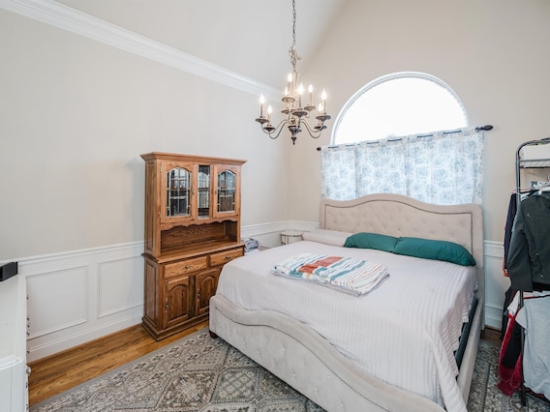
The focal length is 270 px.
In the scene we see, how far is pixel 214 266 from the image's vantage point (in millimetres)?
3044

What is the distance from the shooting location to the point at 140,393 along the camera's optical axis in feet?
6.25

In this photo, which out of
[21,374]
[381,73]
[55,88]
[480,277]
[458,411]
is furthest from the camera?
[381,73]

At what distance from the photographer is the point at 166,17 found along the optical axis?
2713 millimetres

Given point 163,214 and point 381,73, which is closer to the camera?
point 163,214

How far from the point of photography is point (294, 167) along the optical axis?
4.62m

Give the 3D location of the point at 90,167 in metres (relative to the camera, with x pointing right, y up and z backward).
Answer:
(-1.75, 0.36, -2.46)

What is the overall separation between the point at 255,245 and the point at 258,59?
8.48 ft

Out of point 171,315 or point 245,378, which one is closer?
point 245,378

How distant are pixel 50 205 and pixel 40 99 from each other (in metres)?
0.91

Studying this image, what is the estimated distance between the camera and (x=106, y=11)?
2419 mm

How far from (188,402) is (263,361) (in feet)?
1.93

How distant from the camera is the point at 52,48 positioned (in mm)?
2241

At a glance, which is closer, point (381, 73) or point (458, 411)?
point (458, 411)

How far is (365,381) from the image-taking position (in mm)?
1489

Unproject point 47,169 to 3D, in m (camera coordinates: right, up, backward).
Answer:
(-1.97, 0.31, -2.24)

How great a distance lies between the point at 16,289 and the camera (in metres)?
1.75

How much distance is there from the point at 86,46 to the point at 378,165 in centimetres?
346

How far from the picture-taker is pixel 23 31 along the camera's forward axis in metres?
2.11

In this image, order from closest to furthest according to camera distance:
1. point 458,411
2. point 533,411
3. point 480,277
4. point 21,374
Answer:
point 21,374, point 458,411, point 533,411, point 480,277

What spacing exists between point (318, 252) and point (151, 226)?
177 centimetres

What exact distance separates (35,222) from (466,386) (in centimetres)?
336

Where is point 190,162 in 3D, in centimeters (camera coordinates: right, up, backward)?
(-90, 45, -279)
